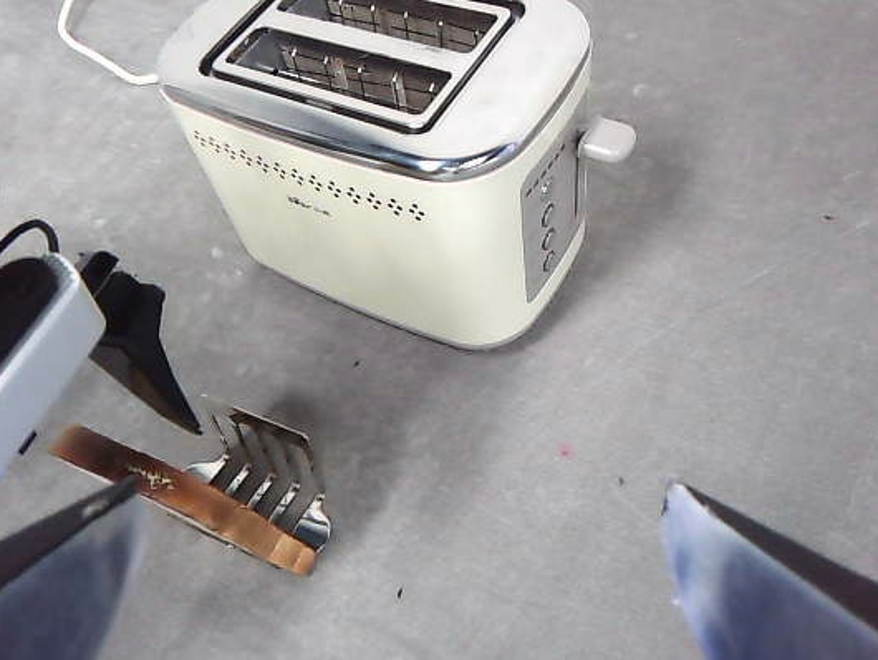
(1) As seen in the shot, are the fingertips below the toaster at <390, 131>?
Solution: yes
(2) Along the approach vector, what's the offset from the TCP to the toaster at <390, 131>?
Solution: roughly 28.6 cm
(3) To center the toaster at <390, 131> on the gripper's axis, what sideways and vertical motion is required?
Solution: left 0.8 cm, then up 4.0 cm
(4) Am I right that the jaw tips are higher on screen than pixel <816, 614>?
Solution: yes
